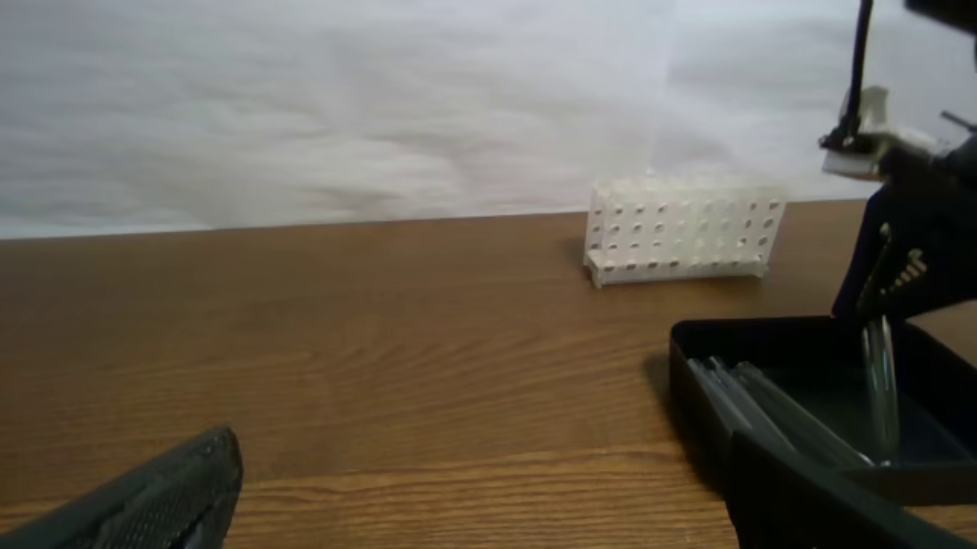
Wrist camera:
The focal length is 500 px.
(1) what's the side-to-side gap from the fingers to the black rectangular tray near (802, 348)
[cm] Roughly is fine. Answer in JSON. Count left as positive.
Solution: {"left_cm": -23}
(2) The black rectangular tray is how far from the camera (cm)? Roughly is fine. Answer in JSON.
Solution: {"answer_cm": 37}
